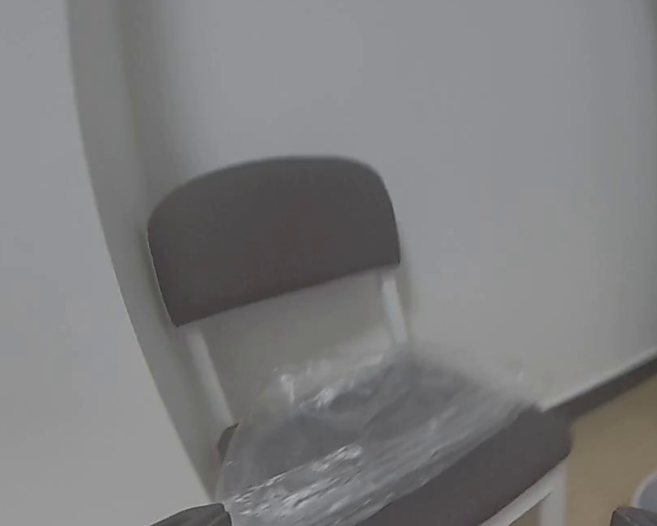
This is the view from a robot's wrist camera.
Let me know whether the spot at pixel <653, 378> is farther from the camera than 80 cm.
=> yes
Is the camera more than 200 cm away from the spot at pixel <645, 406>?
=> no
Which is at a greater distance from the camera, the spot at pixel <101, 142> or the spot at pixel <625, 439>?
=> spot at pixel <625, 439>
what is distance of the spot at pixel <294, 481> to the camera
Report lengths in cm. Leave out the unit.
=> 39
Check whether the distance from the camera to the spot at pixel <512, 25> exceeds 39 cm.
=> yes
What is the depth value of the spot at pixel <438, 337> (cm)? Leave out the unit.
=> 86
